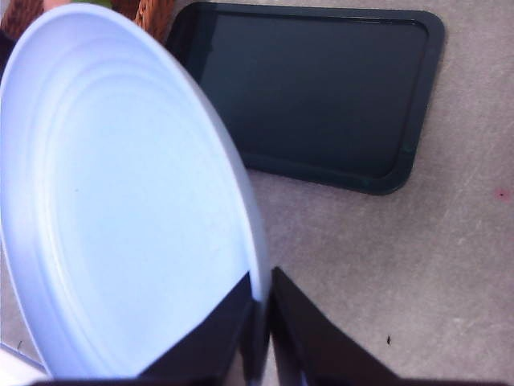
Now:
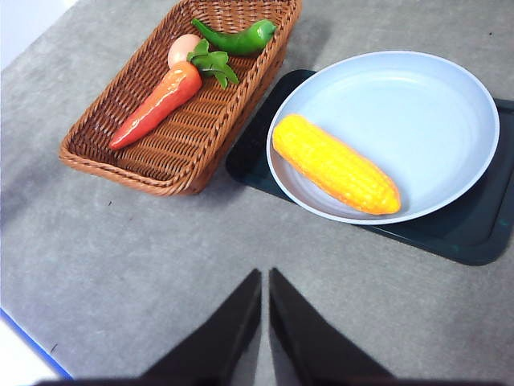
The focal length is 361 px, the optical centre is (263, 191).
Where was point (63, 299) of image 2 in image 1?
[15, 298]
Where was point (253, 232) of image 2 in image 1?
hidden
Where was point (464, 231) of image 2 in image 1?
[372, 163]
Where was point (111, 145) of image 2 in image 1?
hidden
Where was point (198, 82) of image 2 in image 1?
hidden
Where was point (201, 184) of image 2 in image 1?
hidden
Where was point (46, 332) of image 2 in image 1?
[9, 332]
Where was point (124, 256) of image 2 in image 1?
hidden
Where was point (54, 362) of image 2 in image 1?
[24, 357]
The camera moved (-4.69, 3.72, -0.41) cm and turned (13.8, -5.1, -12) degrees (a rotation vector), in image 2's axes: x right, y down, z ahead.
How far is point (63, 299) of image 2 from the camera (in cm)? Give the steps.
In image 1: (15, 298)
Lens distortion: small
Without the rotation = (15, 298) rotated by (-13.8, 5.1, 12) degrees = (15, 336)
Shift in x = 15 − 63 = -48 px
Pixels from centre = 15 − 263 = -248 px
Depth = (focal length × move right − pixels from centre × move ahead) ÷ shift = (361 × (-4.69) − (-248) × (-0.41)) ÷ (-48) = (-1693.09 − 101.68) ÷ (-48) = -1794.77 ÷ (-48) = 37.4 cm
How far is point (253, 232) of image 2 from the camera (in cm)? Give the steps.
In image 1: hidden, so can't triangulate
Depth by eye ≈ 34.6 cm
